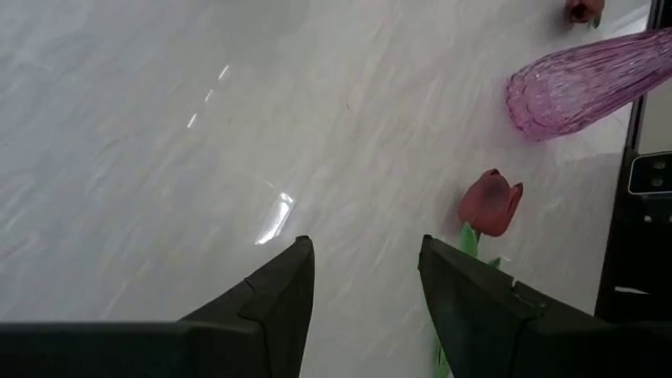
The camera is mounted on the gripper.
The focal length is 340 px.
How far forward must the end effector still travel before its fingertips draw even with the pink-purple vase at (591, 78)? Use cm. 16.2
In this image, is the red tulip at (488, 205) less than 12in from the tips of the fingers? yep
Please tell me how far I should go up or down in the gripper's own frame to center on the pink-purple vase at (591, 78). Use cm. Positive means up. 5.0
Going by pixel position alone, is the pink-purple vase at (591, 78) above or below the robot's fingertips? above
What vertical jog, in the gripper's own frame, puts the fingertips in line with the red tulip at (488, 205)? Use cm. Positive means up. -3.4
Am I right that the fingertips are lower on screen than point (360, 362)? nope
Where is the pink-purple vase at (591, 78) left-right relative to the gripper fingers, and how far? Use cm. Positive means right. 17.2
